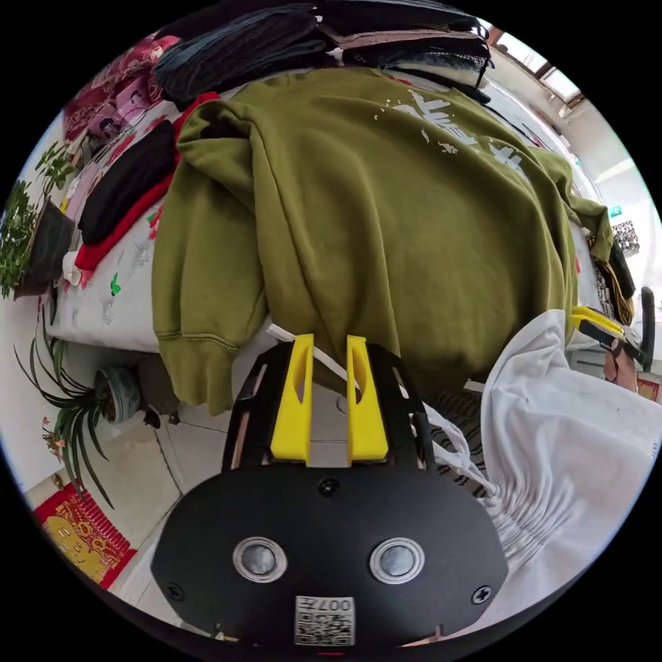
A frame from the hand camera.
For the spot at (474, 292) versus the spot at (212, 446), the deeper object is the spot at (212, 446).
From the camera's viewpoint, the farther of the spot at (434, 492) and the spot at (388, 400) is the spot at (388, 400).
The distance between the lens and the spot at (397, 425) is 6.9 centimetres.
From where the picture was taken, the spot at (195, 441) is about 92.6 centimetres away.
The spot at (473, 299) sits 16.0 centimetres from the camera.
